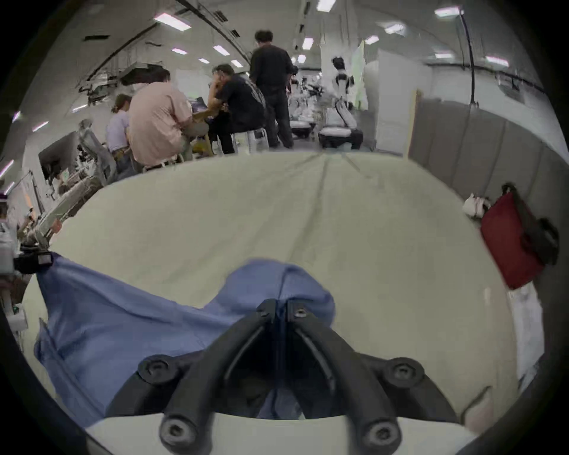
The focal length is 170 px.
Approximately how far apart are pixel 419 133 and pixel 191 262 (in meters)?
0.94

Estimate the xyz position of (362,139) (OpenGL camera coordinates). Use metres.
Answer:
(1.203, 1.374, -2.203)

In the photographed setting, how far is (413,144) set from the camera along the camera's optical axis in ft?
1.90

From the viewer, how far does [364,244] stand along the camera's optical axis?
9.94 inches

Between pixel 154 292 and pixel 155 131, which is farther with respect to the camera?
pixel 155 131

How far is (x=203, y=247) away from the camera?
0.26 metres

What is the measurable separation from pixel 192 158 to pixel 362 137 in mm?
2359

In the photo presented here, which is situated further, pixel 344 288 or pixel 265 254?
pixel 265 254

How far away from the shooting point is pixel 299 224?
295 mm

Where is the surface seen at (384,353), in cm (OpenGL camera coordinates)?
(11.0, -13.8, -12.9)

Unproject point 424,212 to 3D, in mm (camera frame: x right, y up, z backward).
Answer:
(335, 36, -313)

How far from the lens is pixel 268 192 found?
38.9 cm

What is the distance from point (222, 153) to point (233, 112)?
63.5 cm

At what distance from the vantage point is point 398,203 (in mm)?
344

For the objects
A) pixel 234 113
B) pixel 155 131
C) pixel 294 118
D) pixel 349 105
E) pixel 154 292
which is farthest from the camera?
pixel 294 118

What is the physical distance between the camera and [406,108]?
1.74 m

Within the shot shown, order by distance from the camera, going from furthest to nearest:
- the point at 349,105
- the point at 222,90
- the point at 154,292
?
the point at 349,105 → the point at 222,90 → the point at 154,292

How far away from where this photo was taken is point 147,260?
23.2 centimetres

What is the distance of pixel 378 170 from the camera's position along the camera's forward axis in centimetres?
50.3

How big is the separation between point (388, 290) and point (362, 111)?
3.38m

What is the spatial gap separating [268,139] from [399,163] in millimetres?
1628

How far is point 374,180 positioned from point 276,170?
0.29m
